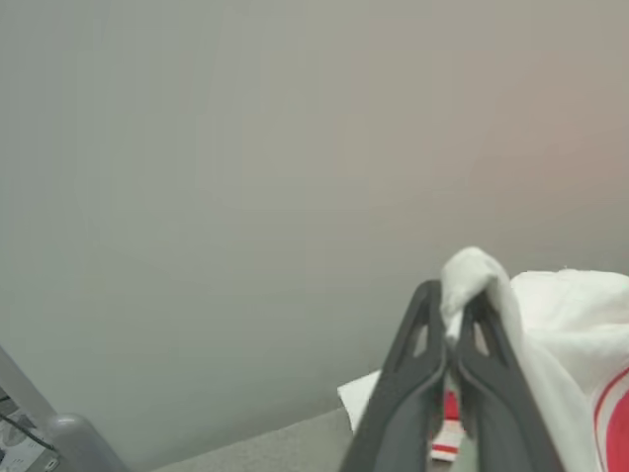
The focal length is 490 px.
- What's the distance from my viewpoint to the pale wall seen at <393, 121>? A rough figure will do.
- Approximately 43cm.
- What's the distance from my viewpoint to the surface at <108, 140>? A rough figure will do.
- Approximately 44cm.
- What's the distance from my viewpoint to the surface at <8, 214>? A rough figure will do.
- Approximately 47cm.
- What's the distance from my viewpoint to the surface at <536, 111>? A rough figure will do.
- Approximately 42cm.
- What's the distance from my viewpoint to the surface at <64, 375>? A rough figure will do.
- Approximately 55cm.
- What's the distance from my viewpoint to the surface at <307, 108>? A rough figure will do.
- Approximately 43cm.
